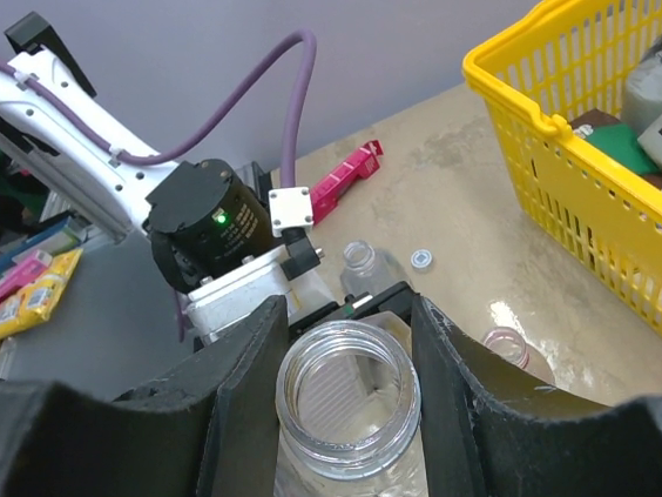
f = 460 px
Work out which of the surface at 176,99 and the surface at 479,358 is closer to the camera.
Closer: the surface at 479,358
What is the depth value of the surface at 575,58?
The surface at 575,58 sits about 0.503m away.
Check if the surface at 377,46 is closer to camera than the surface at 29,25. Answer yes or no.
no
What's the distance between the surface at 392,34 and the surface at 29,25?
That's roughly 0.535m.
Tell me whether the surface at 598,126 is closer to the camera than the surface at 392,34. Answer yes or no.
yes
Give the 3D distance separating the surface at 377,46 and the surface at 575,58.
Roughly 0.354m in a straight line.
